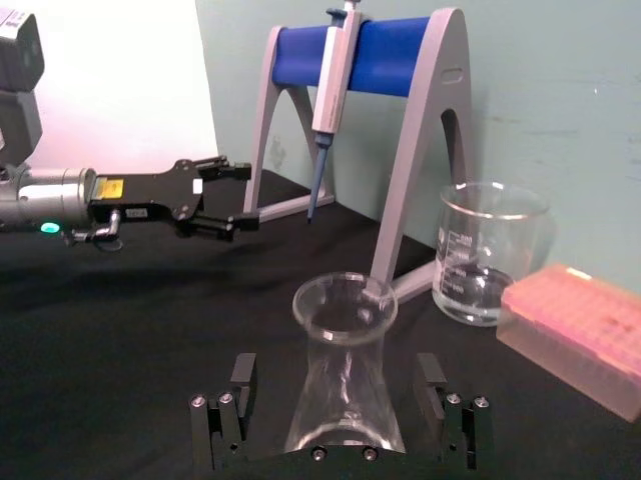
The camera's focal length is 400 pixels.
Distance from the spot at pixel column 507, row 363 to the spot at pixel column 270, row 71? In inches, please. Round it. approx. 18 inches
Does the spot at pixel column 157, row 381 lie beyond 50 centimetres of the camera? nope
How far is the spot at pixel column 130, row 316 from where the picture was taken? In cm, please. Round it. approx. 40 centimetres
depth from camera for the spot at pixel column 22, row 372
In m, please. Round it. approx. 0.34 metres
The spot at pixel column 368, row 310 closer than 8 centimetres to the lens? nope
